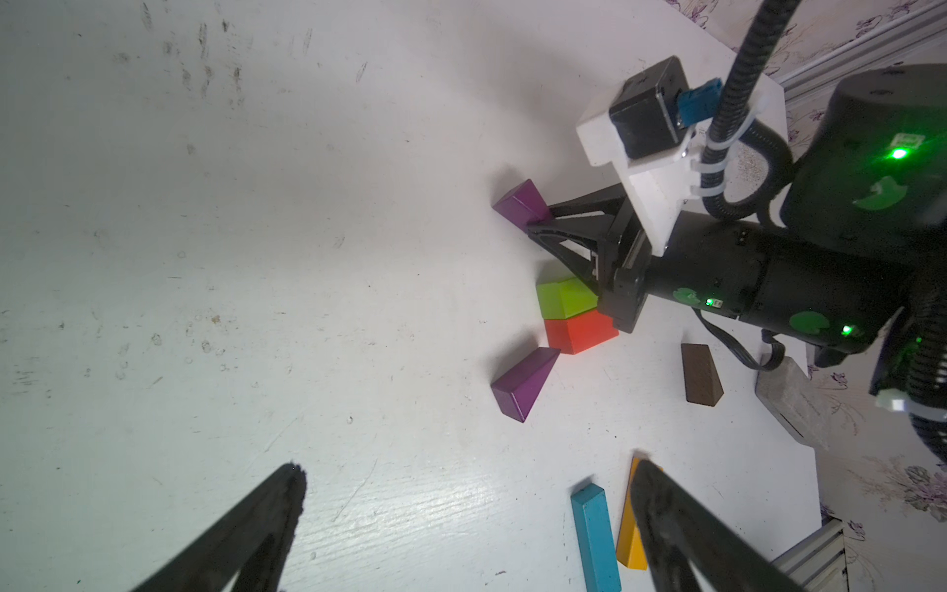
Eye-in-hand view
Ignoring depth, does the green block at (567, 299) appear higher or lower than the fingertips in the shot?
higher
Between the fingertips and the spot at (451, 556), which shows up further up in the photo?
the fingertips
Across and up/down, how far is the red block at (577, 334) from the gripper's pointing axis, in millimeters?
right 92, down 69
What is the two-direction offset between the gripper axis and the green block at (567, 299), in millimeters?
right 83, down 43
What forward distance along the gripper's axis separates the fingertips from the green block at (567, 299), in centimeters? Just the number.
18.3
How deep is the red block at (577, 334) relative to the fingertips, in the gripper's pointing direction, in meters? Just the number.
0.173
